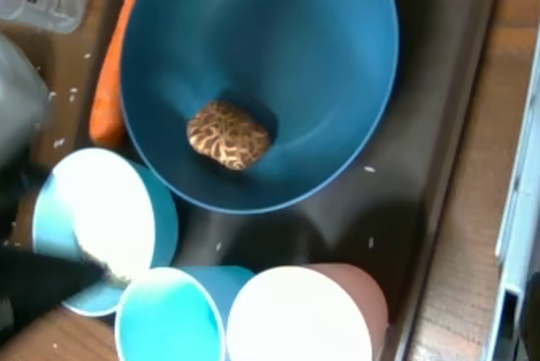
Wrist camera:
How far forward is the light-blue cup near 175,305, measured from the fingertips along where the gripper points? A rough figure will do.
19 cm
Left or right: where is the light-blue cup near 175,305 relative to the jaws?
left
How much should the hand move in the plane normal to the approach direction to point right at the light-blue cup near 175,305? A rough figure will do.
5 cm to the left, 17 cm down
